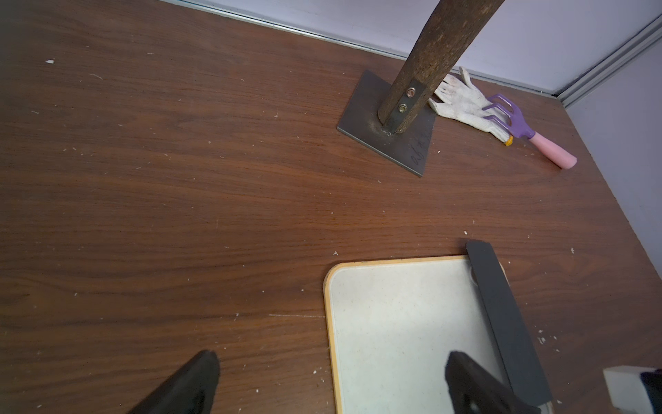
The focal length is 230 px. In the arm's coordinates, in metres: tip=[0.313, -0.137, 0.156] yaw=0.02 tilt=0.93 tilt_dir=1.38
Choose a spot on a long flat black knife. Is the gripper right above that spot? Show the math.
Long flat black knife: at (501, 315)
Going straight down, the gripper lands at: (290, 342)
Error right in the image ≈ 0.257 m
Error up in the image ≈ 0.024 m
Image right, in the arm's axes = (cos(yaw), sin(yaw)) = (cos(0.02), sin(0.02)) = (1.000, 0.020)
Image up, in the arm's axes = (-sin(yaw), cos(yaw)) = (-0.020, 1.000)
Move = error right * image right + error up * image up = 0.257 * (1.000, 0.020) + 0.024 * (-0.020, 1.000) = (0.257, 0.029) m
Target = tip + move = (0.313, -0.137) + (0.257, 0.029) = (0.570, -0.108) m
Length of the move = sqrt(0.257^2 + 0.029^2) = 0.259 m
Lined up (within 0.02 m)? 0.259 >= 0.02, so no
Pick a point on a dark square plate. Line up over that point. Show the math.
Dark square plate: at (397, 147)
Going straight down, the gripper lands at: (290, 342)
Error right in the image ≈ 0.139 m
Error up in the image ≈ 0.237 m
Image right, in the arm's axes = (cos(yaw), sin(yaw)) = (cos(0.02), sin(0.02)) = (1.000, 0.020)
Image up, in the arm's axes = (-sin(yaw), cos(yaw)) = (-0.020, 1.000)
Move = error right * image right + error up * image up = 0.139 * (1.000, 0.020) + 0.237 * (-0.020, 1.000) = (0.134, 0.240) m
Target = tip + move = (0.313, -0.137) + (0.134, 0.240) = (0.447, 0.103) m
Length of the move = sqrt(0.134^2 + 0.240^2) = 0.275 m
Lined up already (within 0.02 m)? 0.275 >= 0.02, so no
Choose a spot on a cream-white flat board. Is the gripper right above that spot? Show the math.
Cream-white flat board: at (404, 323)
Going straight down, the gripper lands at: (290, 342)
Error right in the image ≈ 0.121 m
Error up in the image ≈ 0.016 m
Image right, in the arm's axes = (cos(yaw), sin(yaw)) = (cos(0.02), sin(0.02)) = (1.000, 0.020)
Image up, in the arm's axes = (-sin(yaw), cos(yaw)) = (-0.020, 1.000)
Move = error right * image right + error up * image up = 0.121 * (1.000, 0.020) + 0.016 * (-0.020, 1.000) = (0.121, 0.018) m
Target = tip + move = (0.313, -0.137) + (0.121, 0.018) = (0.434, -0.119) m
Length of the move = sqrt(0.121^2 + 0.018^2) = 0.122 m
Lined up (within 0.02 m)? 0.122 >= 0.02, so no
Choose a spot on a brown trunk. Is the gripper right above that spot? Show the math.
Brown trunk: at (430, 60)
Going straight down, the gripper lands at: (290, 342)
Error right in the image ≈ 0.121 m
Error up in the image ≈ 0.259 m
Image right, in the arm's axes = (cos(yaw), sin(yaw)) = (cos(0.02), sin(0.02)) = (1.000, 0.020)
Image up, in the arm's axes = (-sin(yaw), cos(yaw)) = (-0.020, 1.000)
Move = error right * image right + error up * image up = 0.121 * (1.000, 0.020) + 0.259 * (-0.020, 1.000) = (0.116, 0.261) m
Target = tip + move = (0.313, -0.137) + (0.116, 0.261) = (0.429, 0.124) m
Length of the move = sqrt(0.116^2 + 0.261^2) = 0.286 m
Lined up (within 0.02 m)? 0.286 >= 0.02, so no
